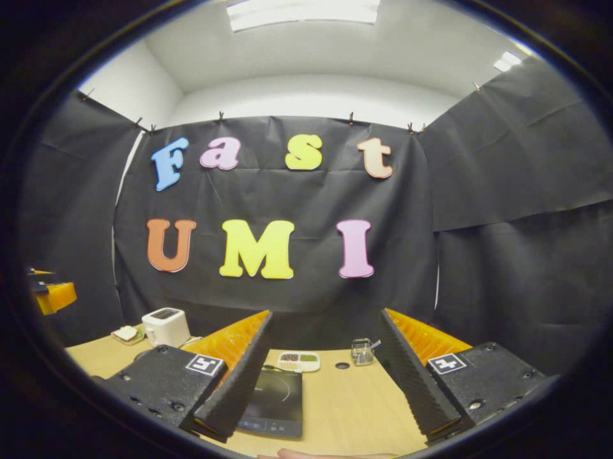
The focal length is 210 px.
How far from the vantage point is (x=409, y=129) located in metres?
1.109

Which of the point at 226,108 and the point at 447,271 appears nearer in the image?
the point at 447,271

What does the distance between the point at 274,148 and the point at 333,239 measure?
67.7 cm

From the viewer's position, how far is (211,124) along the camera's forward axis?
1.113m

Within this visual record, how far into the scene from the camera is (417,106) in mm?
1234

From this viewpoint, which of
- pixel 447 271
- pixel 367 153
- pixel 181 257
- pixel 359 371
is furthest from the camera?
pixel 367 153

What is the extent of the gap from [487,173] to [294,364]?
117.5 cm

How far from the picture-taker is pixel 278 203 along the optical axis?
103.2 cm

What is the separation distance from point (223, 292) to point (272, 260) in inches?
12.45

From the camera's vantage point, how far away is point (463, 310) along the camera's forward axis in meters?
0.645

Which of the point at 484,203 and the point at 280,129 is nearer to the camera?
the point at 484,203

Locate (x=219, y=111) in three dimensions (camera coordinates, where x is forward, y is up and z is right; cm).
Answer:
(115.8, 97.8, -65.7)

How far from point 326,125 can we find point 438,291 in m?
1.278

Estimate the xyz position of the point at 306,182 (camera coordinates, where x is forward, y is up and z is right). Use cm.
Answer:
(105.6, 28.5, -0.4)

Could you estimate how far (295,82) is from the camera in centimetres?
136.6

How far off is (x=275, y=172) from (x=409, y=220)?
2.531ft

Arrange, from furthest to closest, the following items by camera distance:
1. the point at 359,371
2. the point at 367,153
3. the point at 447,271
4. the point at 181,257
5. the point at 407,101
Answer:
the point at 407,101, the point at 367,153, the point at 181,257, the point at 447,271, the point at 359,371

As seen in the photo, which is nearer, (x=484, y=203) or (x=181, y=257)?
(x=484, y=203)

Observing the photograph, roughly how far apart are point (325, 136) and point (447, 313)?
131.1 cm

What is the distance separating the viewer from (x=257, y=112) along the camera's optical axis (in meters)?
1.185

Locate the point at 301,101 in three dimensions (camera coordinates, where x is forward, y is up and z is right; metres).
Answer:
(1.232, 1.068, -0.063)

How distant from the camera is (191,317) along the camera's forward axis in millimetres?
851

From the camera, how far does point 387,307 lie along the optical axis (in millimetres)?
895
